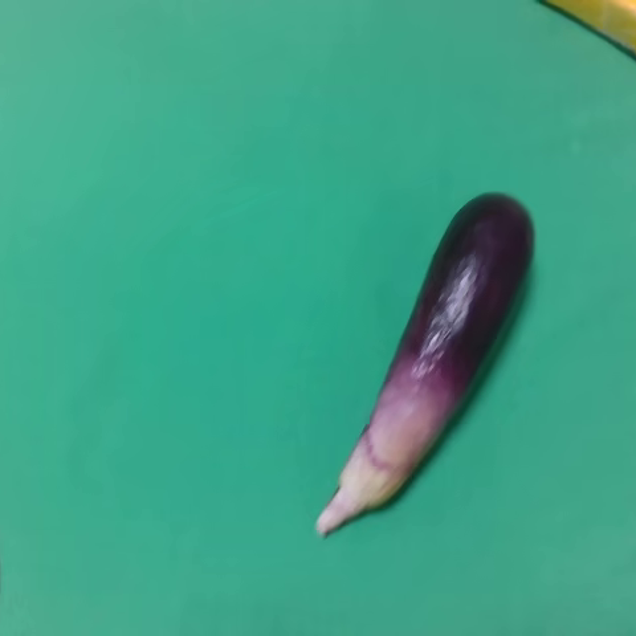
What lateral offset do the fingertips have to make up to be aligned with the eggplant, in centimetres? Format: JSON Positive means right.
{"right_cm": 6.3}

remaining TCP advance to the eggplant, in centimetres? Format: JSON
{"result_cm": 20.7}

